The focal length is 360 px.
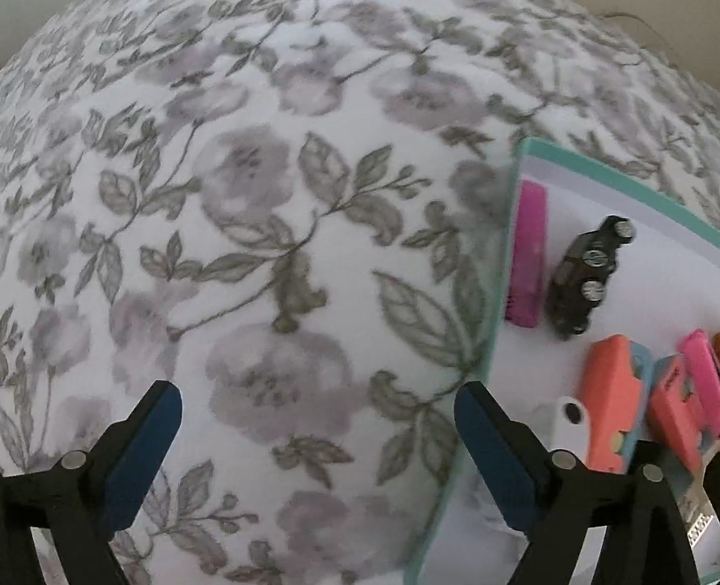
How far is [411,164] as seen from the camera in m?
0.20

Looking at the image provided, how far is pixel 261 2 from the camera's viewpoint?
0.27 metres

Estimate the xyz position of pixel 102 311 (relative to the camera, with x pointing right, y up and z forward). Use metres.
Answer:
(-0.155, -0.013, 0.178)

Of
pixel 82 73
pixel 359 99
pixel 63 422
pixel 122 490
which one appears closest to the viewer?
pixel 122 490

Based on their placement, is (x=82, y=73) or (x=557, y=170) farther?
(x=82, y=73)

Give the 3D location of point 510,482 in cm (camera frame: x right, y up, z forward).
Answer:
(3.8, -4.6, 7.5)

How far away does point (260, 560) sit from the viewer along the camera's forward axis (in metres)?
0.14

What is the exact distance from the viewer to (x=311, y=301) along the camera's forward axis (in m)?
0.18

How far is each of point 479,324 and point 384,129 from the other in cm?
13.0

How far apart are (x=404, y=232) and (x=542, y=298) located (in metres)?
0.08

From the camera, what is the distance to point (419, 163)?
0.660ft

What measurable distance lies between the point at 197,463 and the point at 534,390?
171mm

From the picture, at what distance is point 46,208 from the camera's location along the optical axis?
0.670 ft

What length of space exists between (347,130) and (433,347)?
0.459 ft

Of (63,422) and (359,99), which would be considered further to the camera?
(359,99)

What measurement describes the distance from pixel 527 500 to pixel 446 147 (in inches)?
7.59

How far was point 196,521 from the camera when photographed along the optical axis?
14.4 cm

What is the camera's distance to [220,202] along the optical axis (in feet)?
0.65

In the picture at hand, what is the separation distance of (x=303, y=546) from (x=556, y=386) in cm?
14.6

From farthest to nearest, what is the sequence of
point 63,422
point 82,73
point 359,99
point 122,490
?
point 82,73 > point 359,99 > point 63,422 > point 122,490

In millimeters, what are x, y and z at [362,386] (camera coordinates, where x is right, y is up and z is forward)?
(2, -44, 166)

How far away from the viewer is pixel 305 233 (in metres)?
0.19

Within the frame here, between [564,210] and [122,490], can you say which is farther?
[564,210]
